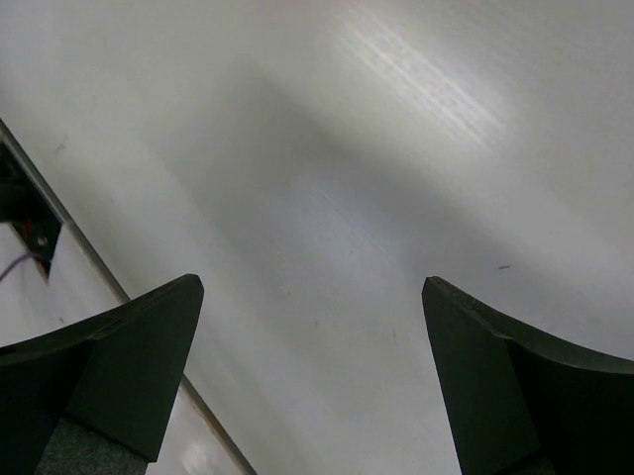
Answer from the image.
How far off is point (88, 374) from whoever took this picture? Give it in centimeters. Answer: ~8.0 cm
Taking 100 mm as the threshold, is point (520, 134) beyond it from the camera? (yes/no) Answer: yes
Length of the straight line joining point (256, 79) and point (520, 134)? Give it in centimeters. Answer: ~21.1 cm
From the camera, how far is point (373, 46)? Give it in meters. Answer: ~0.269 m
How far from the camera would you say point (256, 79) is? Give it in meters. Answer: ~0.326 m
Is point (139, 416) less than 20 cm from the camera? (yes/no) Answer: yes
